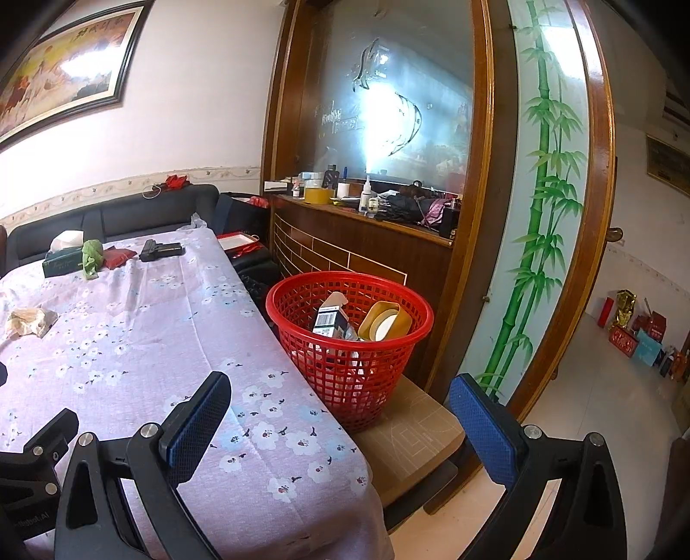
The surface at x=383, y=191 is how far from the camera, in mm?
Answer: 849mm
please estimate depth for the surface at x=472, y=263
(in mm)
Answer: 501mm
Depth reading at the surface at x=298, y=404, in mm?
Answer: 221mm
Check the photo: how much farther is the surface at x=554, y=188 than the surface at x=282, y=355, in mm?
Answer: 101mm
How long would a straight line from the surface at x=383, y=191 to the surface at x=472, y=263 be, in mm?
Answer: 471mm
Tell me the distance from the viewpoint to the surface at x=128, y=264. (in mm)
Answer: 450mm
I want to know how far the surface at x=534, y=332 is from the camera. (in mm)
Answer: 496mm
